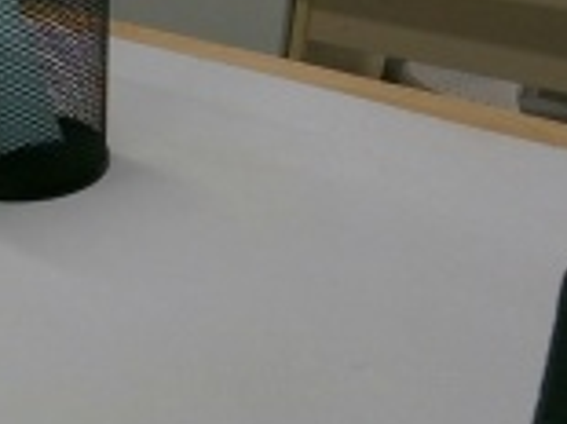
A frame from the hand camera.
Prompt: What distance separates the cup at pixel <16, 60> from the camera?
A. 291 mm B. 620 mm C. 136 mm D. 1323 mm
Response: A.

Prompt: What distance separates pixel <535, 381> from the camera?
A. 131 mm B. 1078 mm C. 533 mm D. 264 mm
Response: D.

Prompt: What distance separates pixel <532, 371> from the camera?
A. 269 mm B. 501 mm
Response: A.

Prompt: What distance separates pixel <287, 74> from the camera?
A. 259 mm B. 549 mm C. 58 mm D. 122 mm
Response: B.

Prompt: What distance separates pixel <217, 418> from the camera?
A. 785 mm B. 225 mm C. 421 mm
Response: B.

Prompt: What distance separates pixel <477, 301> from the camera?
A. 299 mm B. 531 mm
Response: A.

